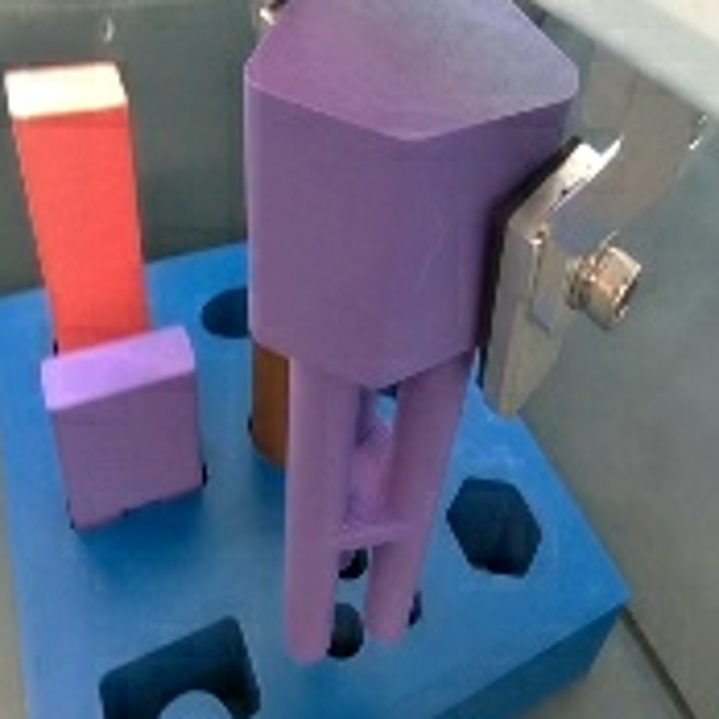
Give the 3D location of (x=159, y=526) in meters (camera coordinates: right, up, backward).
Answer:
(-0.081, -0.051, -0.263)

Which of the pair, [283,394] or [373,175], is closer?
[373,175]

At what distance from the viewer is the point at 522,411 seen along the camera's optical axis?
0.380 meters

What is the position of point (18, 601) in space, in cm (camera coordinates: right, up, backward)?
(-12.6, -6.7, -23.8)

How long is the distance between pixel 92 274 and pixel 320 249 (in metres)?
0.191

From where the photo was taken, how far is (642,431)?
33.4 cm

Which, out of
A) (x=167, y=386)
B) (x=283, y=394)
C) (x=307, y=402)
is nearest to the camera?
(x=307, y=402)

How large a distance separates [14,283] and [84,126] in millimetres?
133

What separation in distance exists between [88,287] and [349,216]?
20.3 centimetres

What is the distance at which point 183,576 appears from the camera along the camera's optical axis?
0.252 metres

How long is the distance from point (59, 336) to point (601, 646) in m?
0.266

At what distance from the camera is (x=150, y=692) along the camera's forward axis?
0.242 meters

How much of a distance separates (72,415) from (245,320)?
14.0cm

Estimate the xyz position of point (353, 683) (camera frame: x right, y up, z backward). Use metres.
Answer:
(-0.002, -0.090, -0.235)

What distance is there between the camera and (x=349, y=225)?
113 millimetres

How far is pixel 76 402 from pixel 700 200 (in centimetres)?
31.7

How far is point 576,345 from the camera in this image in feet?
1.213

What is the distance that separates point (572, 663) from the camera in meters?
0.282

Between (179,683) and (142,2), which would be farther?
(142,2)

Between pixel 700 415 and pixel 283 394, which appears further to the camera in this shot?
pixel 700 415

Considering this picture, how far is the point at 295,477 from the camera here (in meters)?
0.160

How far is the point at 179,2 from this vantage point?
0.341m

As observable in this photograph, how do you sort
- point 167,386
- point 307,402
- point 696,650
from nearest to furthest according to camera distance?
point 307,402, point 167,386, point 696,650
